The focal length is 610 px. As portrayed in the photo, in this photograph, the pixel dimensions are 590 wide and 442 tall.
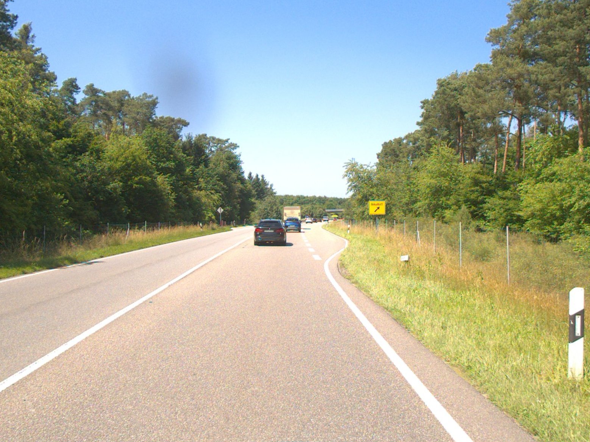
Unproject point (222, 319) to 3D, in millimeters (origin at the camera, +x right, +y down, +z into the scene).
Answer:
(-1102, 1439, 9317)

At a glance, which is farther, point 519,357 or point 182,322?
point 182,322

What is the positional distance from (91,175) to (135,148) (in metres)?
12.3

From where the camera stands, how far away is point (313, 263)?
71.0 feet

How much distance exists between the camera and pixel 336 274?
1729cm

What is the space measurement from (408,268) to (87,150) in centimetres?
4723

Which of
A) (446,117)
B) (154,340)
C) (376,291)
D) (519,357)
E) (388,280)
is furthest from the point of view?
(446,117)

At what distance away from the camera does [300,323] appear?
29.9ft

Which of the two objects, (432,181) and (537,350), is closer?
(537,350)

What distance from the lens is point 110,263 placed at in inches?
798

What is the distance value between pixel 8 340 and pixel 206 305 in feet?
12.4

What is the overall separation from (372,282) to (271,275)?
3.54m

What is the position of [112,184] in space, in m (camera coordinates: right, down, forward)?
(-15.27, -2.89, 51.02)

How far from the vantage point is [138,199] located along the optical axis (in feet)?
188

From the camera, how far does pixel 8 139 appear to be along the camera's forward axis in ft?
95.1

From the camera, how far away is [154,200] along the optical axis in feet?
191

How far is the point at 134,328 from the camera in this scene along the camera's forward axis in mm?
8460

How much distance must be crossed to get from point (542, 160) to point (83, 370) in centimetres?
4258

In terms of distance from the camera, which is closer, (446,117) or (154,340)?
(154,340)

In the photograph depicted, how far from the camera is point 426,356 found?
7.06 m

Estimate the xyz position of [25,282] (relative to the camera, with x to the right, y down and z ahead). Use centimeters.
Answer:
(-628, 137, 1418)

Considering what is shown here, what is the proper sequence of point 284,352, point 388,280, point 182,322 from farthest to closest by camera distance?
point 388,280
point 182,322
point 284,352

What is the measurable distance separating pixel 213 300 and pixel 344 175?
60.0m
